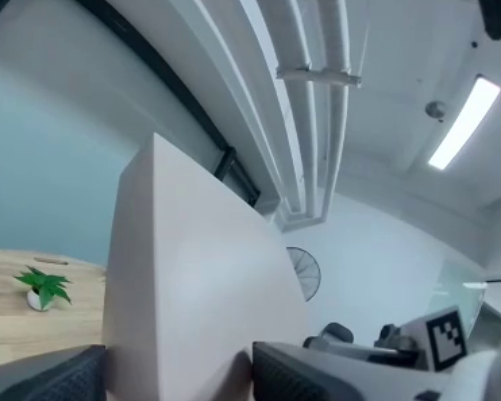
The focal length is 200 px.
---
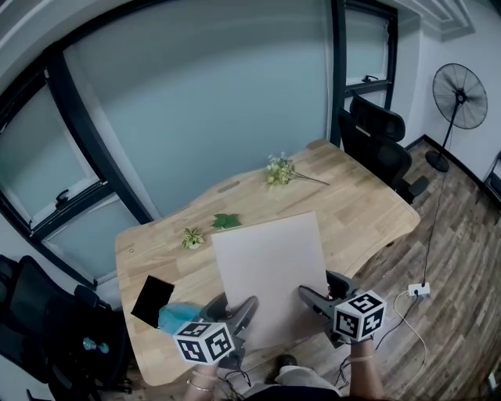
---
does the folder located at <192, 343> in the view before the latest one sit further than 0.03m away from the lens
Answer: Yes
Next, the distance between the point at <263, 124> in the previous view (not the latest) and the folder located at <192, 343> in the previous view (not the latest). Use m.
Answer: 1.609
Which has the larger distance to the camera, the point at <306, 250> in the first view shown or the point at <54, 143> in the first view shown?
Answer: point at <306, 250> in the first view shown
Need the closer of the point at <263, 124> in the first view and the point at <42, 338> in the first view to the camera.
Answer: point at <42, 338> in the first view
